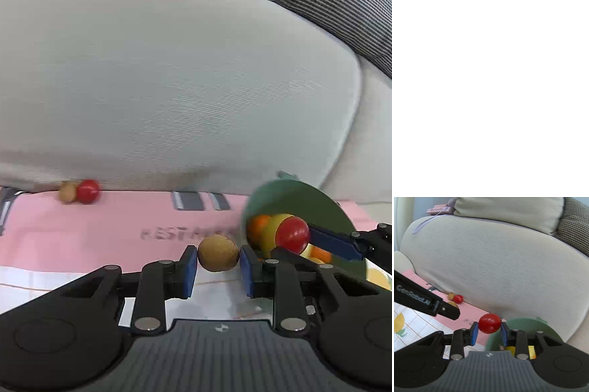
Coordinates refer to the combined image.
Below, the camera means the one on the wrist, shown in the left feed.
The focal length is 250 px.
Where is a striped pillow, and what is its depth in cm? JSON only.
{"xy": [369, 20], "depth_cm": 30.0}
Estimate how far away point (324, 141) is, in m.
0.400
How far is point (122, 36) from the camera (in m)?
0.215
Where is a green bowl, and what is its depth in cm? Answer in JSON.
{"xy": [326, 203], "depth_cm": 34.9}
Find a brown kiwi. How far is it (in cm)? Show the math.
Pixel: (219, 253)
Opposite edges: (218, 234), (218, 271)
Size in pixels = 271 - 234 = 37 px
Physical size ~ 2.1 cm
Depth = focal length * physical size / size in pixels = 250 * 2.1 / 37 = 14.2 cm
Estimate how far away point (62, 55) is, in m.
0.197
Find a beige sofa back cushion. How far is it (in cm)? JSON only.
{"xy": [153, 86], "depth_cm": 25.8}
